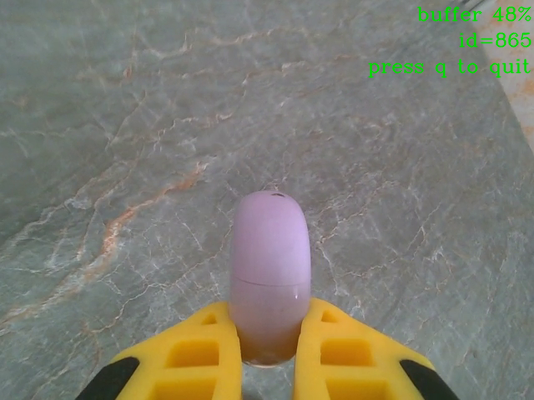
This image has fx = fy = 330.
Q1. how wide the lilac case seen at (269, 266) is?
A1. 1.9 centimetres

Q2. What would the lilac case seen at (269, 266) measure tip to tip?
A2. 4.5 centimetres

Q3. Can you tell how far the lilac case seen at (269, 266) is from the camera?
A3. 7.4 centimetres

